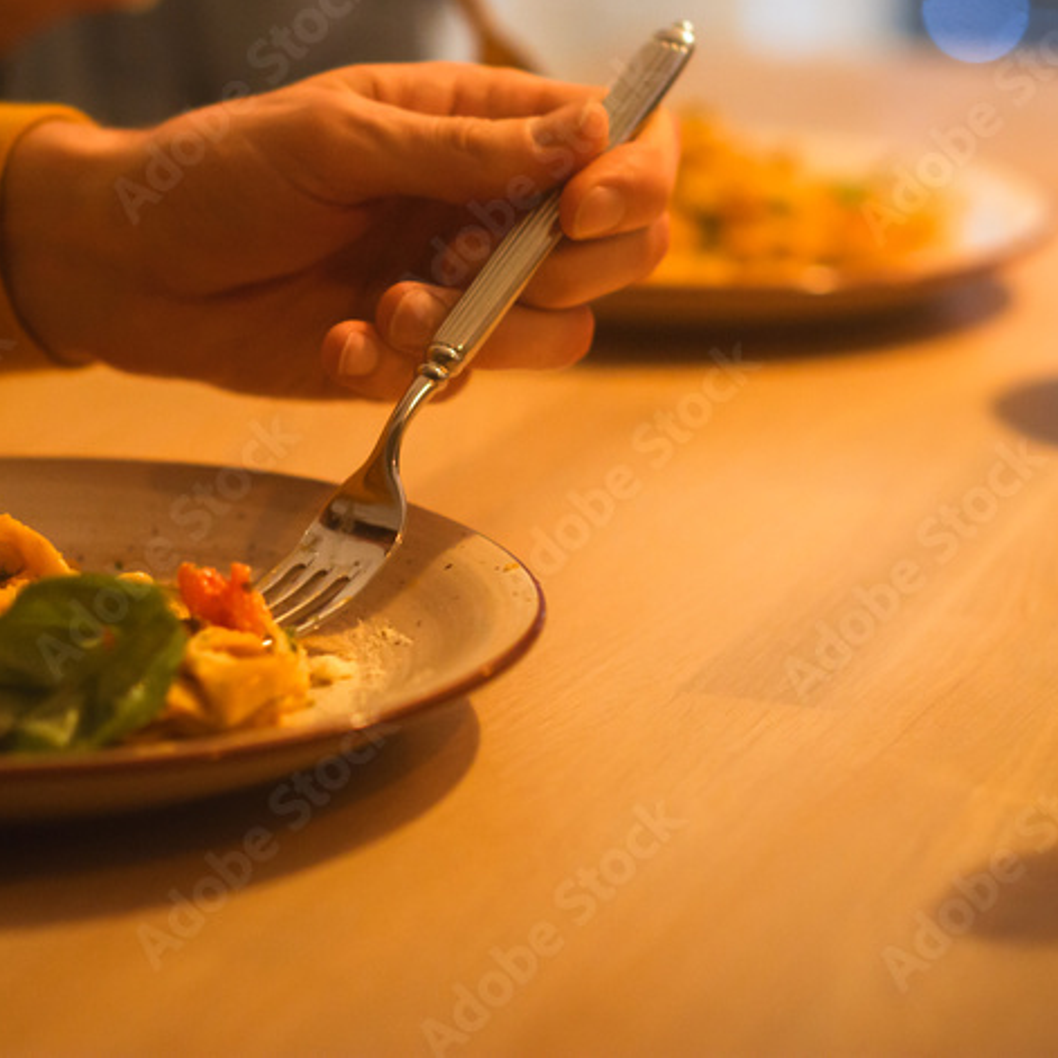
Please estimate how far the silver fork at (x=448, y=356) lies from the fork handle at (x=549, y=212). I need it in centimetres.
Answer: around 5.0 cm
Quick one: depth of the silver fork at (x=448, y=356), in centimetres?
Answer: around 74.2 cm
Guess how far the fork handle at (x=549, y=212) is from the lens. I need it in centimetres.
Answer: around 76.3 cm
